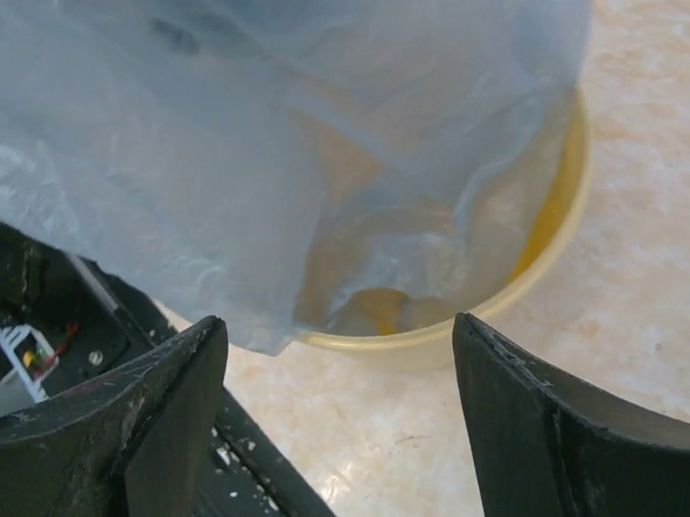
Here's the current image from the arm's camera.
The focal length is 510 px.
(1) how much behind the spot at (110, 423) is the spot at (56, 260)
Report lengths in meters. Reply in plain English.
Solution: 0.477 meters.
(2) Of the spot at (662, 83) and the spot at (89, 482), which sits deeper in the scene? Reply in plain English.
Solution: The spot at (662, 83) is the more distant one.
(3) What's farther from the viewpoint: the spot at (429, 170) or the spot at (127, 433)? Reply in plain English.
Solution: It would be the spot at (429, 170).
